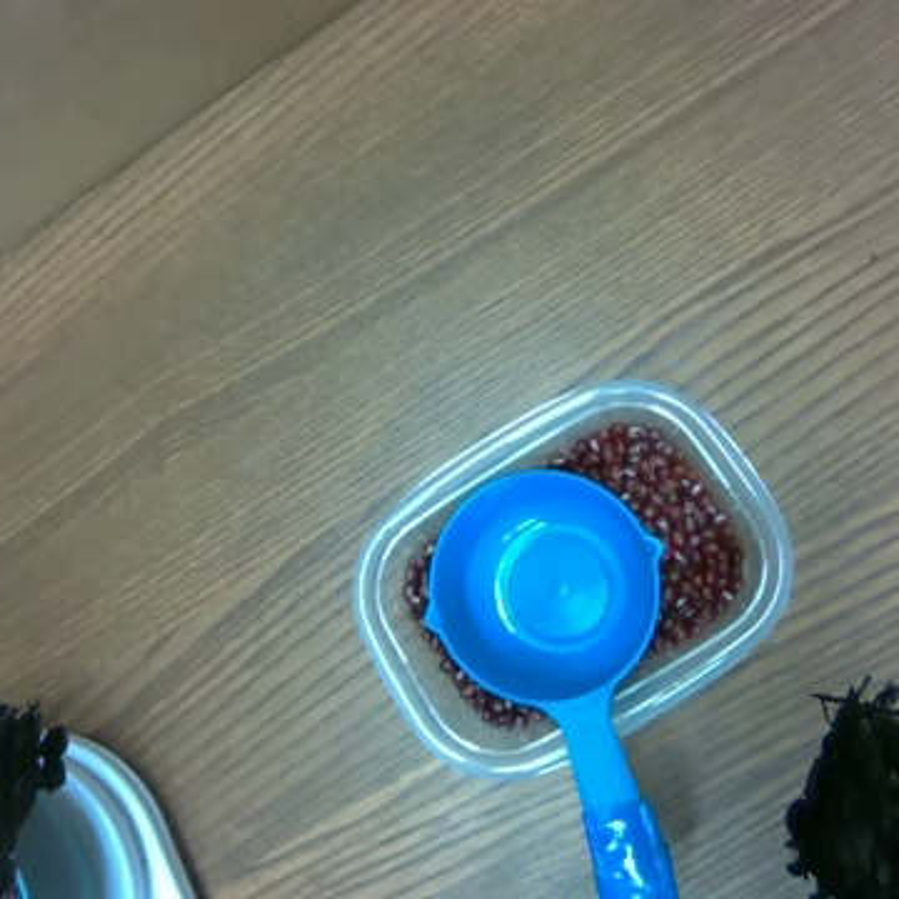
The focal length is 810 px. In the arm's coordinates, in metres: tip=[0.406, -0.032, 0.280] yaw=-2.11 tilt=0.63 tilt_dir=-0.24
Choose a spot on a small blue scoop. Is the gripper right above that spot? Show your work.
Small blue scoop: at (548, 558)
Where the gripper would land: (558, 635)
Gap right in the picture ≈ -0.003 m
Gap up in the picture ≈ 0.031 m
Picture right, in the arm's axes = (cos(yaw), sin(yaw)) = (cos(-2.11), sin(-2.11)) = (-0.513, -0.858)
Picture up, in the arm's axes = (-sin(yaw), cos(yaw)) = (0.858, -0.513)
Move = gap right · picture right + gap up · picture up = -0.003 · (-0.513, -0.858) + 0.031 · (0.858, -0.513) = (0.028, -0.013) m
Target = tip + move = (0.406, -0.032) + (0.028, -0.013) = (0.434, -0.045) m
Length of the move = √(0.028² + (-0.013)²) = 0.031 m
Lined up (within 0.02 m)? 0.031 ≥ 0.02, so no
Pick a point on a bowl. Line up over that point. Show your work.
Bowl: at (485, 750)
Where the gripper would land: (558, 635)
Gap right in the picture ≈ -0.026 m
Gap up in the picture ≈ -0.041 m
Picture right, in the arm's axes = (cos(yaw), sin(yaw)) = (cos(-2.11), sin(-2.11)) = (-0.513, -0.858)
Picture up, in the arm's axes = (-sin(yaw), cos(yaw)) = (0.858, -0.513)
Move = gap right · picture right + gap up · picture up = -0.026 · (-0.513, -0.858) + (-0.041) · (0.858, -0.513) = (-0.022, 0.043) m
Target = tip + move = (0.406, -0.032) + (-0.022, 0.043) = (0.384, 0.011) m
Length of the move = √((-0.022)² + 0.043²) = 0.048 m
Lined up before the move (within 0.02 m)? 0.048 ≥ 0.02, so no
